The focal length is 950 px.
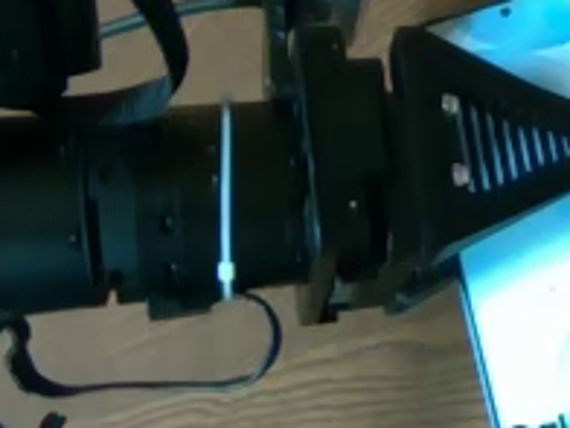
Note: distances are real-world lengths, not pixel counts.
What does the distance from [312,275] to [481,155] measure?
5.9 cm

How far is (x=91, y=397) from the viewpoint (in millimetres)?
772

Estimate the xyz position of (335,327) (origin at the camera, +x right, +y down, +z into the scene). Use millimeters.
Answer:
(27, 55, 475)

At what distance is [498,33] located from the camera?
1.037 feet

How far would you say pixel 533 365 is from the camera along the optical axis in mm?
305

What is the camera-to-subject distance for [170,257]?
273 mm

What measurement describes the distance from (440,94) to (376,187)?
0.112 feet

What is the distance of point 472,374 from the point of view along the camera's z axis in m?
0.39

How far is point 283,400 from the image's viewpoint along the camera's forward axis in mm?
519

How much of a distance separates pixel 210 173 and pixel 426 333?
174 mm

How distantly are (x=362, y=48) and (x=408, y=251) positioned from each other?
0.20 meters

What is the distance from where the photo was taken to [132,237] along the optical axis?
27.0 centimetres

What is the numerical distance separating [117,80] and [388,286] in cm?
46.4

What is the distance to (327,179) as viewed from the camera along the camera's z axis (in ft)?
0.85

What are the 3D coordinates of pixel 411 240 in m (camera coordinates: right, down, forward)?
(0.035, 0.007, 0.261)

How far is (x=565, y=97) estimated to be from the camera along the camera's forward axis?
28.0 cm

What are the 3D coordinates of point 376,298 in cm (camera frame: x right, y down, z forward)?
(2.9, 2.6, 29.6)

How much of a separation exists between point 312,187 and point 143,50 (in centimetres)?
43.1
